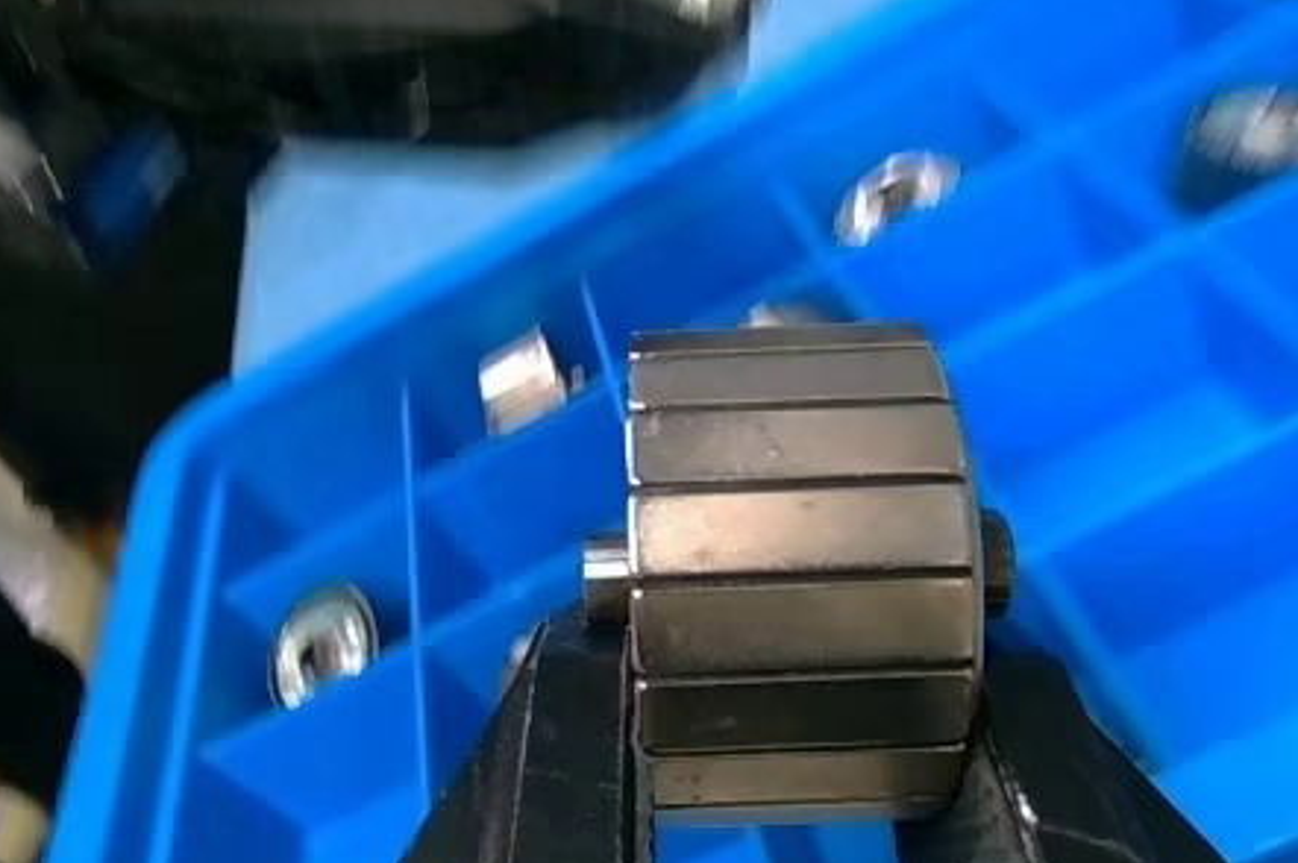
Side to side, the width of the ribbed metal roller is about 3.0 cm.
